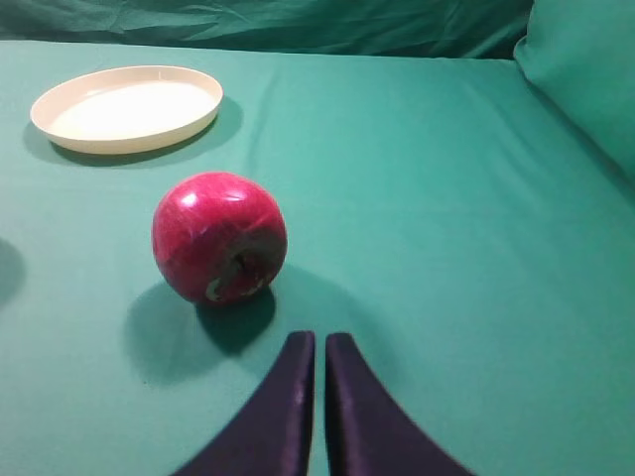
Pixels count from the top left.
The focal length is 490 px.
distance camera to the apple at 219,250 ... 26.5 centimeters
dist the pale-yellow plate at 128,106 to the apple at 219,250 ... 33.6 centimeters
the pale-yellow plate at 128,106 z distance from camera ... 52.9 centimeters
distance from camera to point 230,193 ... 27.2 centimeters
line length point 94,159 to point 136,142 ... 4.1 centimeters
